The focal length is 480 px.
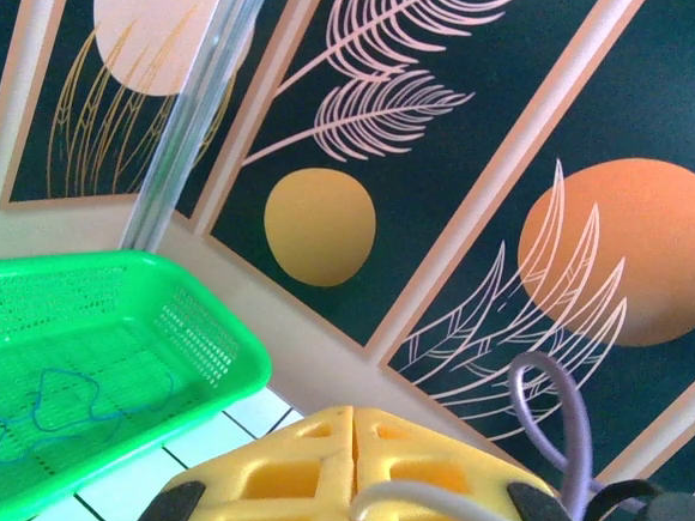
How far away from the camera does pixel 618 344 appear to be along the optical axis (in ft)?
1.944

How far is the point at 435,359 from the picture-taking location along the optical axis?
0.677m

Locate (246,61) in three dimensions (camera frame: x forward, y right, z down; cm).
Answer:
(68.6, -14.8, -29.0)

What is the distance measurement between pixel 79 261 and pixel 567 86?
0.613 m

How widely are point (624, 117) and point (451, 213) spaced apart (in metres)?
0.225

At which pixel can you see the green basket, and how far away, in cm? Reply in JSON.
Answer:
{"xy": [193, 322], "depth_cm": 63.4}

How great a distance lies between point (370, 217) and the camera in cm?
67.1

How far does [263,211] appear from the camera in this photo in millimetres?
726

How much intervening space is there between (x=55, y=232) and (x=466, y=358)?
0.598 m

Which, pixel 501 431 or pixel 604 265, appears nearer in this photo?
pixel 604 265

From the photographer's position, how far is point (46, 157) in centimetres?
56.2

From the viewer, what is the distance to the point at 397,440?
0.255ft

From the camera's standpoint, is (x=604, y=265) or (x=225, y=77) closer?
(x=604, y=265)

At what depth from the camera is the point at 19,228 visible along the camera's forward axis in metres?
0.588

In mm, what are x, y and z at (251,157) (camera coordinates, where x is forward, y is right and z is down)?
(716, -146, -156)

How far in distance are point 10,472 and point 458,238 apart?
0.545m

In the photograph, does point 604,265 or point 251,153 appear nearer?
point 604,265

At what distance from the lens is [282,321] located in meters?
0.747
